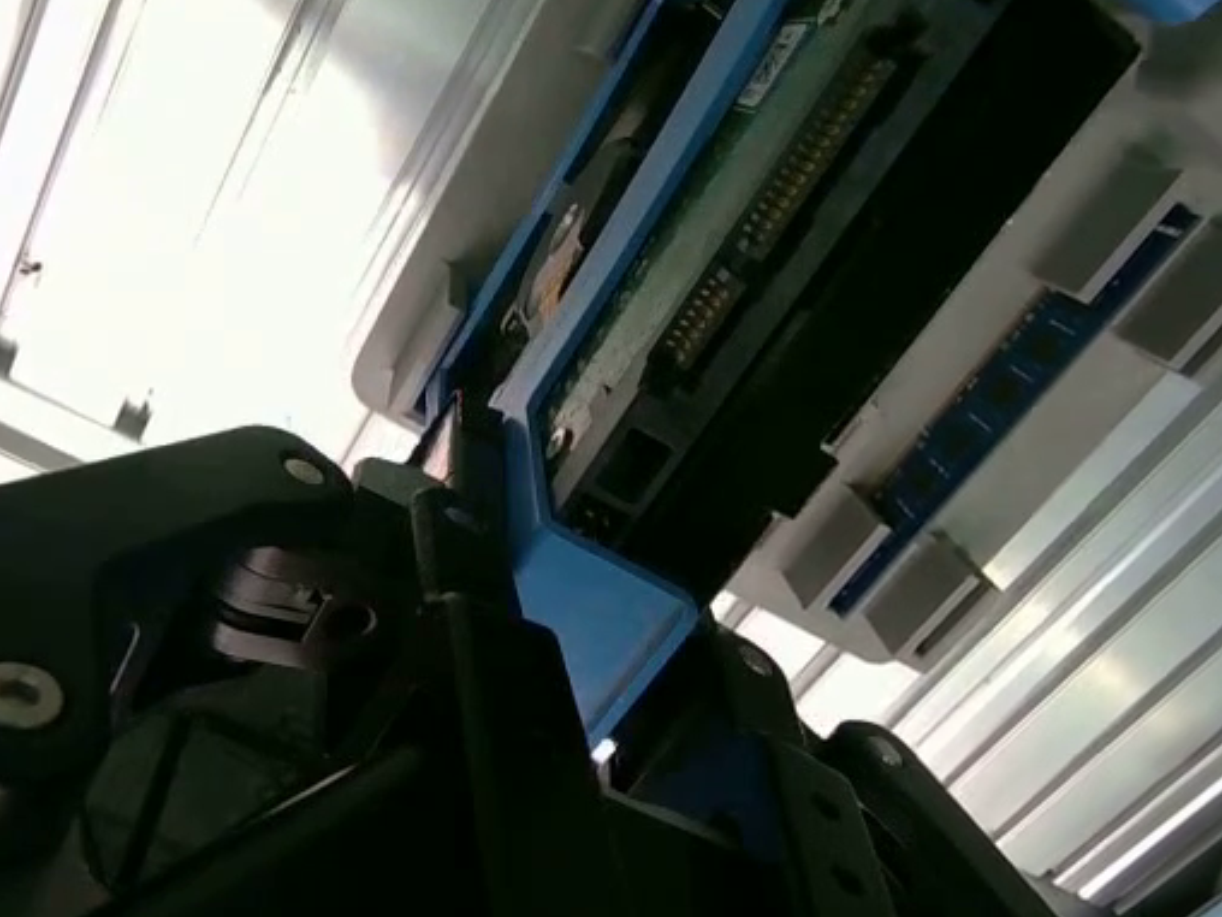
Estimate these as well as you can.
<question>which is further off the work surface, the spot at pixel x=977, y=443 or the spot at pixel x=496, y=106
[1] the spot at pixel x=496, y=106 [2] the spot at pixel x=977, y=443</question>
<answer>[2]</answer>
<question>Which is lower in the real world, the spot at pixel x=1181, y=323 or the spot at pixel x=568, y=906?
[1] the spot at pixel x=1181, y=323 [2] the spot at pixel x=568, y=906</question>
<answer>[1]</answer>
